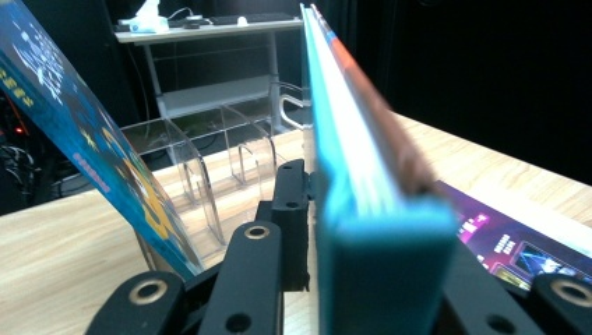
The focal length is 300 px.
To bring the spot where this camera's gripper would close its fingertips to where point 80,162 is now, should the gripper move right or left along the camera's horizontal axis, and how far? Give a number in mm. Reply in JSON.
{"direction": "left", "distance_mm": 128}

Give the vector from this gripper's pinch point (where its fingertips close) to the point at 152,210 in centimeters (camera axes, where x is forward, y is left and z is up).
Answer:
(12.8, 12.5, -2.6)

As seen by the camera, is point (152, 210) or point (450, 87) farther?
point (450, 87)

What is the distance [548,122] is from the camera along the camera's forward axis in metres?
1.117

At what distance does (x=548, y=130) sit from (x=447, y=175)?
0.958 meters

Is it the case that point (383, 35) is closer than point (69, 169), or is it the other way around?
point (383, 35)

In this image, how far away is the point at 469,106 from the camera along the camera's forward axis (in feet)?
4.493

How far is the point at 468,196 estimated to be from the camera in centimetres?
36.4

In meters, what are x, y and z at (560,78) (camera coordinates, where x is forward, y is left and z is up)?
(1.049, -0.920, 0.313)

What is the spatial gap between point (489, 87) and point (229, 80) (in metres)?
1.450

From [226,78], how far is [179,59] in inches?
12.04

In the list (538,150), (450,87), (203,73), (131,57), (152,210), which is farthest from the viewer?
(203,73)

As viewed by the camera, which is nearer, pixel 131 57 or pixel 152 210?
pixel 152 210

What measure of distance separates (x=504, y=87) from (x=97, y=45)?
1.738 m

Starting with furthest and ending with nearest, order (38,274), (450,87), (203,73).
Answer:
(203,73)
(450,87)
(38,274)

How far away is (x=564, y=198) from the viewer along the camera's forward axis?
1.405 feet

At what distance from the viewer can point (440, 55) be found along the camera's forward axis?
56.19 inches

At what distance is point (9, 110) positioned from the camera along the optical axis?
1.477m

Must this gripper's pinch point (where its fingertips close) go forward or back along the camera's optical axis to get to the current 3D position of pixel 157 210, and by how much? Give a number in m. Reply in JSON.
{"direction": "forward", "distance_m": 0.147}

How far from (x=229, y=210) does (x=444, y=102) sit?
138.5 cm

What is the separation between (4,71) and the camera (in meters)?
0.134

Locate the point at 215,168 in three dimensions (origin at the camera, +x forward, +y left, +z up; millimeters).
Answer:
(524, 140, 0)

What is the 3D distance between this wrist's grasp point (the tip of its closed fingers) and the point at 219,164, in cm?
44.7

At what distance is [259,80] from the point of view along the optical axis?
2.047 m

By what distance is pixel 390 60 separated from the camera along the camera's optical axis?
153.0cm

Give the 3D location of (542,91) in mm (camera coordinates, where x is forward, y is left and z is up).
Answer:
(1105, -902, 284)

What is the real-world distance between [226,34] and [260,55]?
585mm
